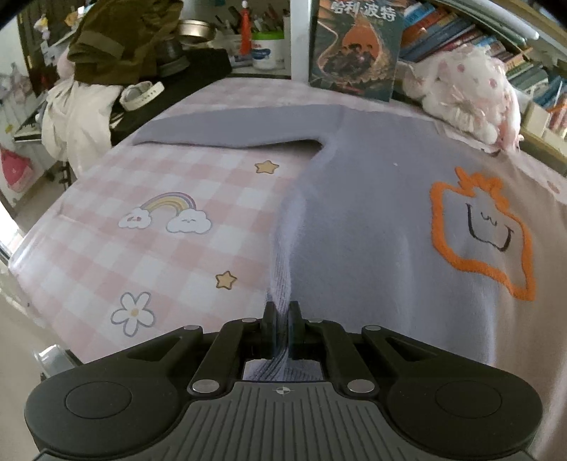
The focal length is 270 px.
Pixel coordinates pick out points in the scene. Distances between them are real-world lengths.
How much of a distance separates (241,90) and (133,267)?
0.41 metres

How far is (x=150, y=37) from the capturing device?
36.8 centimetres

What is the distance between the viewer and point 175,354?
0.231 feet

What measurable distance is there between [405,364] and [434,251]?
0.16 m

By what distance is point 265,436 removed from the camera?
0.04 meters

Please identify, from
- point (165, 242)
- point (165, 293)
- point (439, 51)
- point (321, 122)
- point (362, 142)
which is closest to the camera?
point (165, 293)

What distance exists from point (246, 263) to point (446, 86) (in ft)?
1.49

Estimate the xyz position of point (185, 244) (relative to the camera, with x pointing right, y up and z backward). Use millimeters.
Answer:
(-83, 0, -212)

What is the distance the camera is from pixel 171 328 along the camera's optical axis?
0.17 m

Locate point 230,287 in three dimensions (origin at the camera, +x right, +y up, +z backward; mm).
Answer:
(-39, -30, -187)

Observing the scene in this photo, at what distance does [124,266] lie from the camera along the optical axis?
7.77 inches

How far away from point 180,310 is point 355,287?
124mm

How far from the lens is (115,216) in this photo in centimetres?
23.6

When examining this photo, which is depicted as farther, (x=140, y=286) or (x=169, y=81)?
(x=169, y=81)

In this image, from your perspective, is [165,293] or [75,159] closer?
[165,293]

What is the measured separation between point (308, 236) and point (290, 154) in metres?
0.13

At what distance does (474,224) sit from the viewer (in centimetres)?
20.6

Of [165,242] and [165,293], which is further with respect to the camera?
[165,242]

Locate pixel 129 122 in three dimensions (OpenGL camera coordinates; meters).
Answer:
(-0.269, 0.212, -0.369)

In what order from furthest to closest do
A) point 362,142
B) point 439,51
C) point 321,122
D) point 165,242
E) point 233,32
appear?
1. point 233,32
2. point 439,51
3. point 321,122
4. point 362,142
5. point 165,242

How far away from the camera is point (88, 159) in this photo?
392 mm

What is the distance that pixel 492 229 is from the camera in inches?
7.87

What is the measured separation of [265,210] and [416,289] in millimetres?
143
